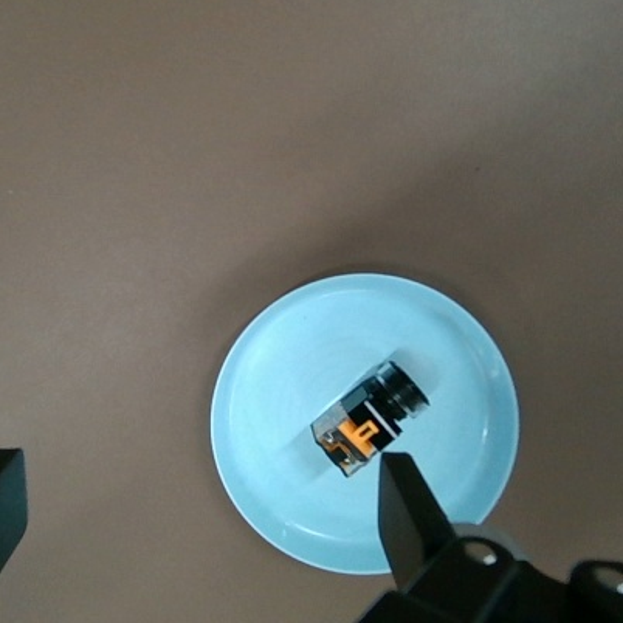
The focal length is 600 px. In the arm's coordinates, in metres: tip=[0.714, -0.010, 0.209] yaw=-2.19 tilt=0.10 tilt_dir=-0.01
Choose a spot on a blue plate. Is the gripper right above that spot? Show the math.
Blue plate: at (330, 329)
Where the gripper would land: (243, 356)
Error right in the image ≈ 0.054 m
Error up in the image ≈ 0.015 m
Image right, in the arm's axes = (cos(yaw), sin(yaw)) = (cos(-2.19), sin(-2.19)) = (-0.580, -0.814)
Image up, in the arm's axes = (-sin(yaw), cos(yaw)) = (0.814, -0.580)
Move = error right · image right + error up · image up = 0.054 · (-0.580, -0.814) + 0.015 · (0.814, -0.580) = (-0.019, -0.053) m
Goal = tip + move = (0.714, -0.010) + (-0.019, -0.053) = (0.695, -0.063) m
Length of the move = √((-0.019)² + (-0.053)²) = 0.056 m
Lined up (within 0.02 m)? 0.056 ≥ 0.02, so no
